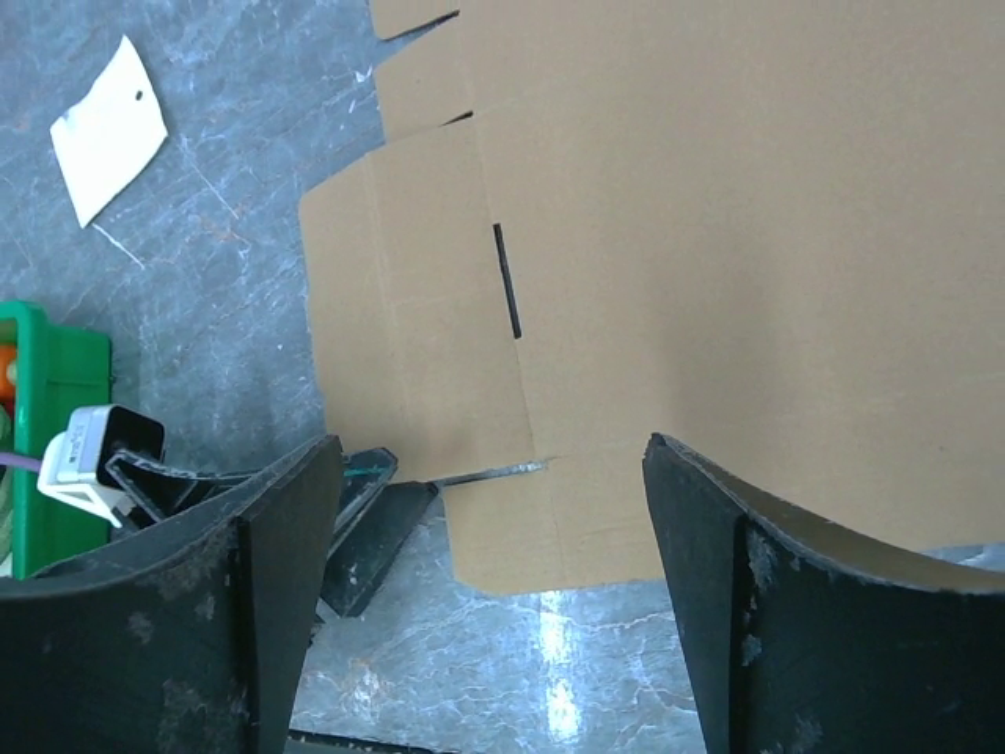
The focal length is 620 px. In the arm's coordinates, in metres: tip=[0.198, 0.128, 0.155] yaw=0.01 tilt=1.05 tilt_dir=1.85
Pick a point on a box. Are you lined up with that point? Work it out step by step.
Box: at (727, 212)
Spot straight below the gripper: (625, 449)
Gap right in the picture ≈ 0.049 m
Gap up in the picture ≈ 0.103 m
Picture right, in the arm's axes = (cos(yaw), sin(yaw)) = (cos(0.01), sin(0.01)) = (1.000, 0.010)
Picture up, in the arm's axes = (-sin(yaw), cos(yaw)) = (-0.010, 1.000)
Move = gap right · picture right + gap up · picture up = 0.049 · (1.000, 0.010) + 0.103 · (-0.010, 1.000) = (0.048, 0.103) m
Target = tip + move = (0.198, 0.128) + (0.048, 0.103) = (0.246, 0.231) m
Distance to move = √(0.048² + 0.103²) = 0.114 m
Lined up (within 0.02 m)? 0.114 ≥ 0.02, so no
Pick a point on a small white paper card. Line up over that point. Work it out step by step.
Small white paper card: at (113, 132)
Spot straight below the gripper: (625, 449)
Gap right in the picture ≈ -0.360 m
Gap up in the picture ≈ 0.228 m
Picture right, in the arm's axes = (cos(yaw), sin(yaw)) = (cos(0.01), sin(0.01)) = (1.000, 0.010)
Picture up, in the arm's axes = (-sin(yaw), cos(yaw)) = (-0.010, 1.000)
Move = gap right · picture right + gap up · picture up = -0.360 · (1.000, 0.010) + 0.228 · (-0.010, 1.000) = (-0.362, 0.224) m
Target = tip + move = (0.198, 0.128) + (-0.362, 0.224) = (-0.164, 0.352) m
Distance to move = √((-0.362)² + 0.224²) = 0.426 m
Lined up before the move (within 0.02 m)? 0.426 ≥ 0.02, so no
